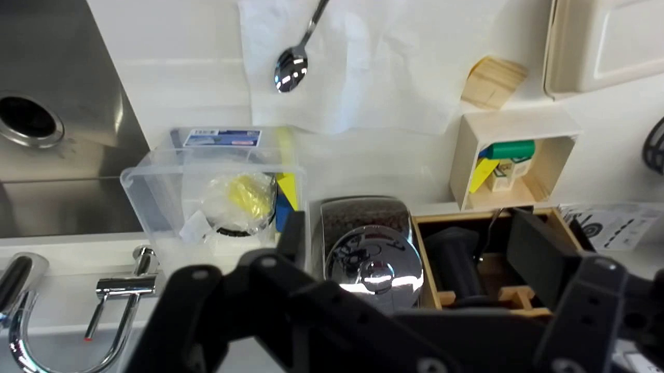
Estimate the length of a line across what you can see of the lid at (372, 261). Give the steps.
Real span ≈ 12.2 cm
Endpoints: (337, 241), (420, 288)
Apparent span = √((420 − 337)² + (288 − 241)²) = 95 px
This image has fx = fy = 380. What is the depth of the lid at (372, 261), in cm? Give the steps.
Depth = focal length × real span ÷ apparent span = 380 × 12.2 ÷ 95 = 48.8 cm
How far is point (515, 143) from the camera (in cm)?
52.0
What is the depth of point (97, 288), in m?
0.604
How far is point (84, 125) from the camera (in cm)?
49.5
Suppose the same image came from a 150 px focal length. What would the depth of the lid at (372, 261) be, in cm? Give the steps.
Depth = focal length × real span ÷ apparent span = 150 × 12.2 ÷ 95 = 19.3 cm
